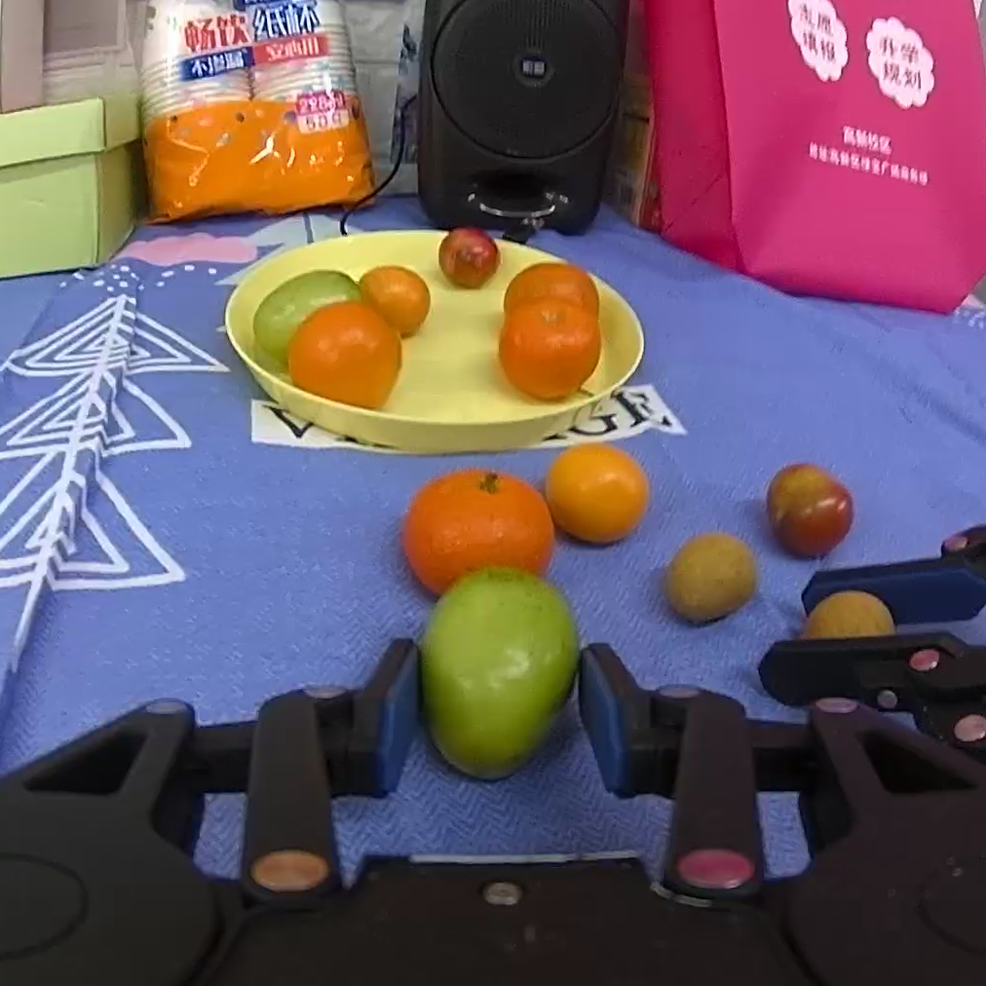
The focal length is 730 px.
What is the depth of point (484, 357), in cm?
31.2
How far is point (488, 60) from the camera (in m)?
0.38
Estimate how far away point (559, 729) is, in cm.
16.7
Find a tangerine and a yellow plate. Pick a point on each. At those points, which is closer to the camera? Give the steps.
Tangerine: at (474, 518), depth ≈ 18.9 cm
Yellow plate: at (453, 399), depth ≈ 28.3 cm
Comparison: 18.9 < 28.3
Answer: tangerine
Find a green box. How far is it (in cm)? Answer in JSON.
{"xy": [42, 188], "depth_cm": 30.5}
